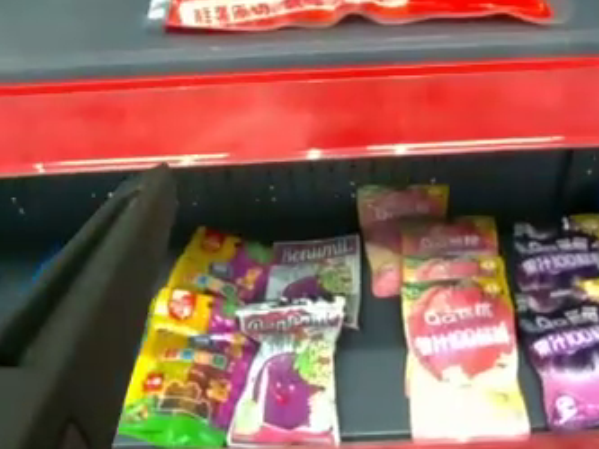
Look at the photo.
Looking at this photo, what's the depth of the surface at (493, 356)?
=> 570 mm.
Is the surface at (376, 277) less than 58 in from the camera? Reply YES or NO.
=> YES.
